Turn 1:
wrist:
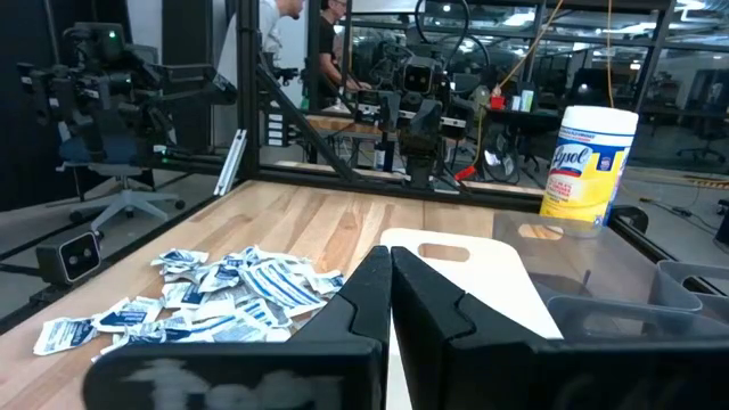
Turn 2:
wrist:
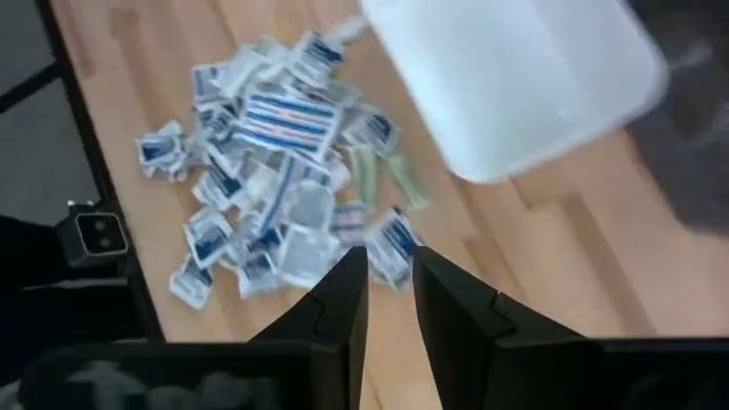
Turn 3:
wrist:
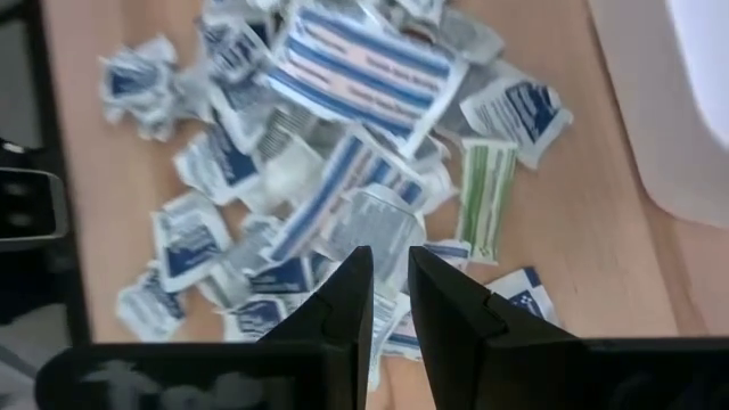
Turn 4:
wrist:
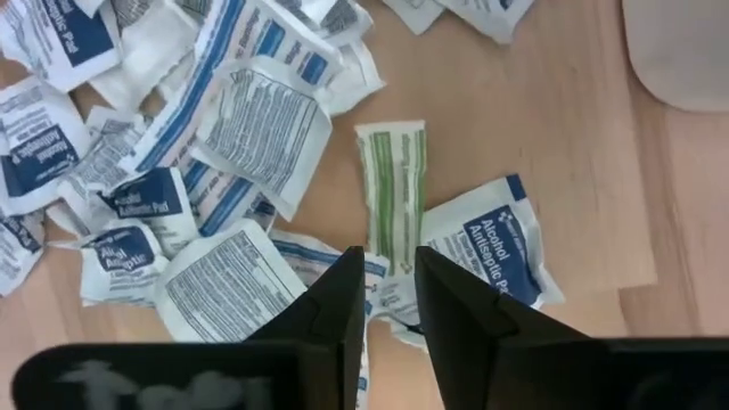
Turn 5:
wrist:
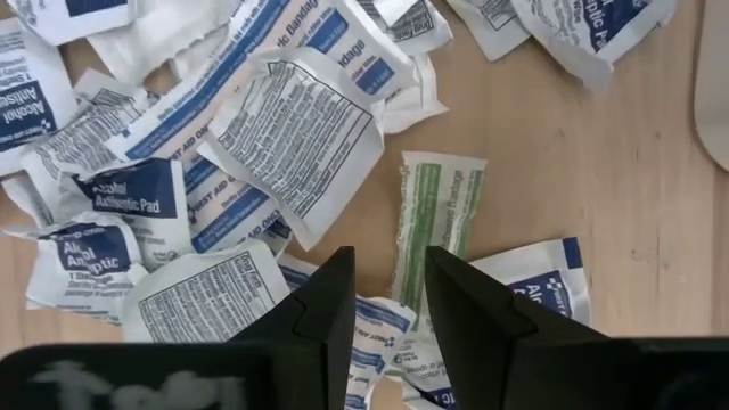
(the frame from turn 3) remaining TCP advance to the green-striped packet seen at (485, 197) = 72 millimetres
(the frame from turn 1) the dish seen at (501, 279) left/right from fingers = 121 millimetres to the right
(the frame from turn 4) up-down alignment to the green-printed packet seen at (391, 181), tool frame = 16 millimetres up
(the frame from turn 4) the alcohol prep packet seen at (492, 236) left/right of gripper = right
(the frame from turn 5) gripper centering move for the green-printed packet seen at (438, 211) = 13 millimetres to the right, then 13 millimetres up
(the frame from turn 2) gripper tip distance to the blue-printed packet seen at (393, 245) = 220 millimetres
